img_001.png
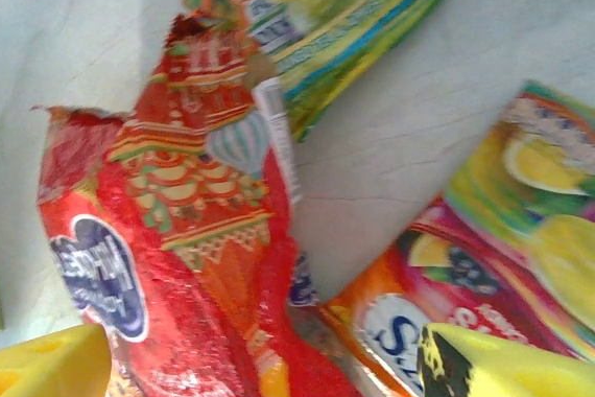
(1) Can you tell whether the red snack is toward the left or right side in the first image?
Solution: left
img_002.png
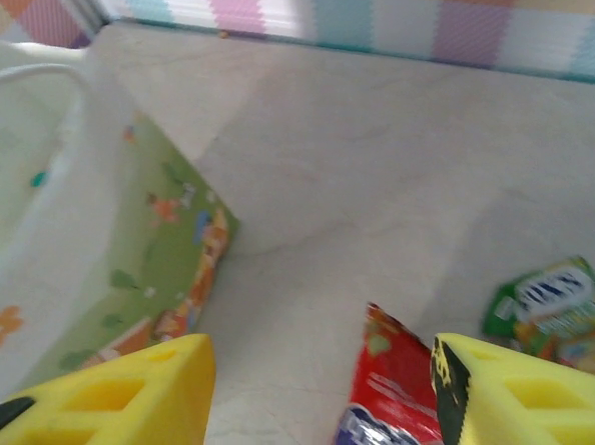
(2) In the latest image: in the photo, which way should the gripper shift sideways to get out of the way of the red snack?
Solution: left
